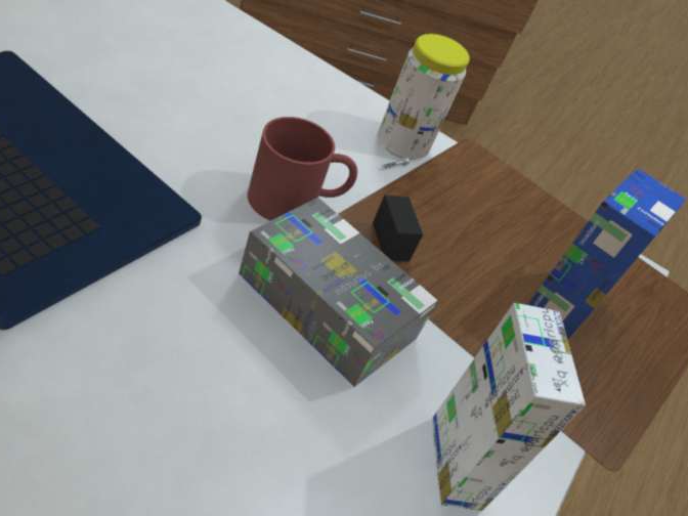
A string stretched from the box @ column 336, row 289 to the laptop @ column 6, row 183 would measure 36 cm.
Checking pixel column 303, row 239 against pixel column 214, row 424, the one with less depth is pixel column 214, row 424.
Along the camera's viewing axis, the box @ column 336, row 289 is 68 cm out.
